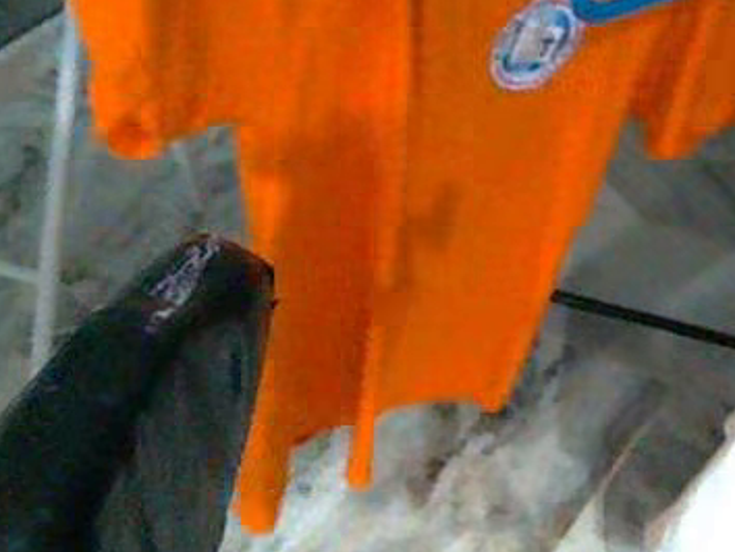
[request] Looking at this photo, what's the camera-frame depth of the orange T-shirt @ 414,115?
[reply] Approx. 51.9 centimetres
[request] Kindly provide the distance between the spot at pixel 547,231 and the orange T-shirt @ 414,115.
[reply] Approx. 20.7 centimetres
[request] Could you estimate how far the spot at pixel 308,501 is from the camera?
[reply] Approx. 90.5 centimetres
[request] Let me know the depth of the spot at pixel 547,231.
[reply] Approx. 67.7 centimetres
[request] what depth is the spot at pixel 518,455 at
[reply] Approx. 94.6 centimetres
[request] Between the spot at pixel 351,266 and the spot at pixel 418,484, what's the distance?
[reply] Approx. 41.1 centimetres
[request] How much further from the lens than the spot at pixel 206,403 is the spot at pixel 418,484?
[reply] Approx. 83.6 centimetres
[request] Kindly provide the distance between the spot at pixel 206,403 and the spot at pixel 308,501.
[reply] Approx. 85.2 centimetres
